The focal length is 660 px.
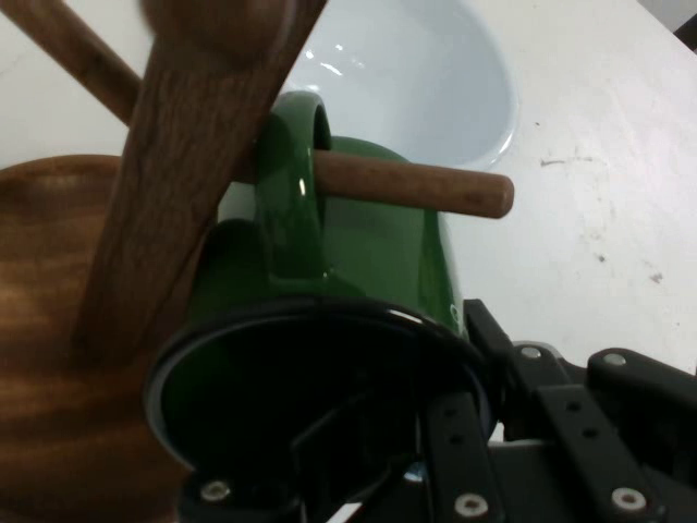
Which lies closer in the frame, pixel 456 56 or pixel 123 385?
pixel 123 385

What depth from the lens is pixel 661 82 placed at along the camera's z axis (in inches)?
22.69

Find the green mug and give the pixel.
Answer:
(359, 251)

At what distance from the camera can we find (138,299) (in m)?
0.212

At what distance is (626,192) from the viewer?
1.571 feet

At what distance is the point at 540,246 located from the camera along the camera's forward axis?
409 millimetres

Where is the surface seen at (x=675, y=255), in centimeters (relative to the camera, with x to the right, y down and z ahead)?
(23.3, -0.4, 47.5)

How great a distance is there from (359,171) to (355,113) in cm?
21.2

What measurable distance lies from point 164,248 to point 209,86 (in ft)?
0.211

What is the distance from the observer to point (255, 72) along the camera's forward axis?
0.430 feet

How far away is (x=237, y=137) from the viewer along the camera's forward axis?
14.7 centimetres

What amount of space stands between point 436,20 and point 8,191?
0.761ft

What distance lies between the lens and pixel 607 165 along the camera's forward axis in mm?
481

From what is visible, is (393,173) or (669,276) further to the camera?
(669,276)

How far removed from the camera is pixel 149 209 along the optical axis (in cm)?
17.5

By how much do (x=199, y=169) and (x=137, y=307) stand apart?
7.8cm

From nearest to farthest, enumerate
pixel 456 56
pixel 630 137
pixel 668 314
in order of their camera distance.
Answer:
pixel 456 56 < pixel 668 314 < pixel 630 137

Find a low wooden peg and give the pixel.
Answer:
[425,187]

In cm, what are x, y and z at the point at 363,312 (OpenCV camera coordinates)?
(0.3, 1.1, 13.9)
